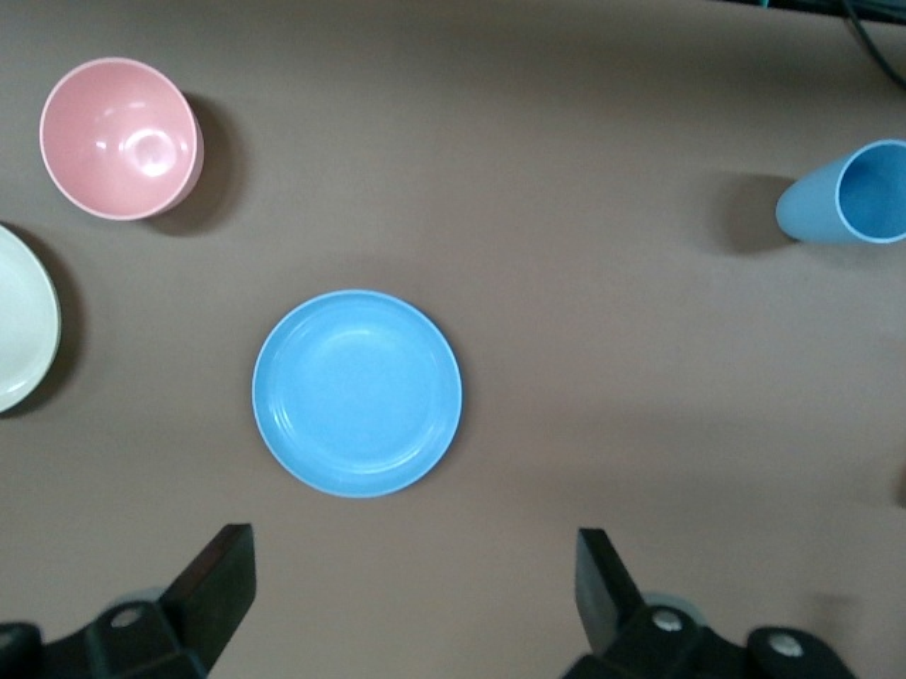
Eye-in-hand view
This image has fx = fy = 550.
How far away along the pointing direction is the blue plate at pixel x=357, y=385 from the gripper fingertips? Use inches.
It's 14.7 inches.
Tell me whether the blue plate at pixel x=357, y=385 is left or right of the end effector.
Going by the photo, left.
